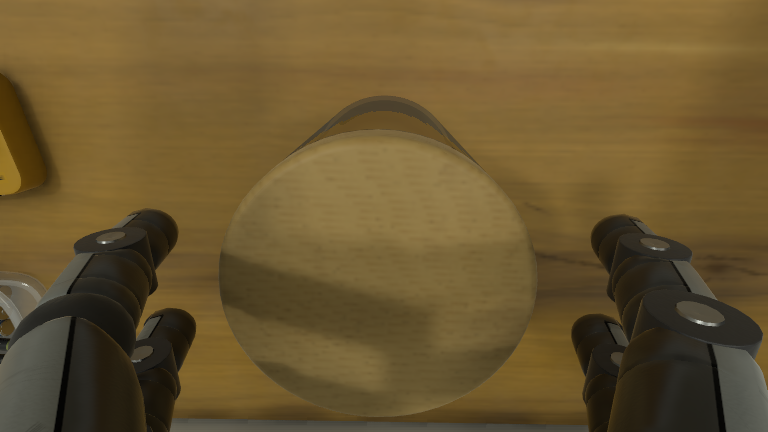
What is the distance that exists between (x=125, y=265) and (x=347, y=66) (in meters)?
0.212

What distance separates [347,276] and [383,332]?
0.076ft

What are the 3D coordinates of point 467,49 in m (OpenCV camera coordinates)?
(0.056, -0.111, 0.263)

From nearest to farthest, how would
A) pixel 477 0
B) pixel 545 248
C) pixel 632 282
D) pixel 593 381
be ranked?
pixel 632 282 → pixel 593 381 → pixel 477 0 → pixel 545 248

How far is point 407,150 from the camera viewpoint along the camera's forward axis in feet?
0.349

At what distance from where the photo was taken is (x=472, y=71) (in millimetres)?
268

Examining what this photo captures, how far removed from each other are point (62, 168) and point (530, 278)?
0.339 meters

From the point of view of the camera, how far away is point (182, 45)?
0.264 m

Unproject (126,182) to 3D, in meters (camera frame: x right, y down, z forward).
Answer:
(-0.195, -0.025, 0.298)

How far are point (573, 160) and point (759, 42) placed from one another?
134mm

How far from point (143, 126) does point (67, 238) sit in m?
0.119

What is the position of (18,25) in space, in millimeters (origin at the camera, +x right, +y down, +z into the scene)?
(-242, -126, 262)

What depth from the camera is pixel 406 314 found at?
124 mm

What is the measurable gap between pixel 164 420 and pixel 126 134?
25.2cm

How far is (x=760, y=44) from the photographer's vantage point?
0.850 ft

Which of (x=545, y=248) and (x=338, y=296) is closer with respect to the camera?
(x=338, y=296)

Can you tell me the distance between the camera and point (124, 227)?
11.0 centimetres

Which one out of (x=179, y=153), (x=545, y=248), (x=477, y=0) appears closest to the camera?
(x=477, y=0)

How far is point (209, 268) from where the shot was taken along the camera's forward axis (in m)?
0.323

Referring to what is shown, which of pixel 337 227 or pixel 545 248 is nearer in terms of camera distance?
pixel 337 227

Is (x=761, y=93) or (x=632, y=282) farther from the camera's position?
(x=761, y=93)

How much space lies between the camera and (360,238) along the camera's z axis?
11.6 centimetres

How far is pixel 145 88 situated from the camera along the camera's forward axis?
0.900 feet
